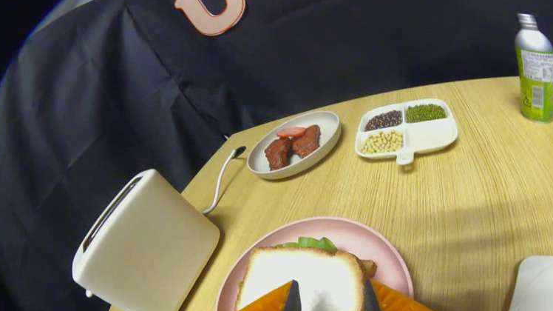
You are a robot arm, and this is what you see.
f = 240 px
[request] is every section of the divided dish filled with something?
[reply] no, one of its sections looks empty.
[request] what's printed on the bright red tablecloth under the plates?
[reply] there's no red tablecloth, the plates are sitting right on a light wood surface.
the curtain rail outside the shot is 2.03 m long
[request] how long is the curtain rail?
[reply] 2.03 m
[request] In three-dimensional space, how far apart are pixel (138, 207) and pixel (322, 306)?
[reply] 9.7in
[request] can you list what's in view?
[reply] there's a cream toaster, a pink plate with bread and something green on it, a whitish dish with brown meat-like pieces, a divided dish with beans, a green bottle or can, and part of a white object, all on a wooden table by a dark cloth.
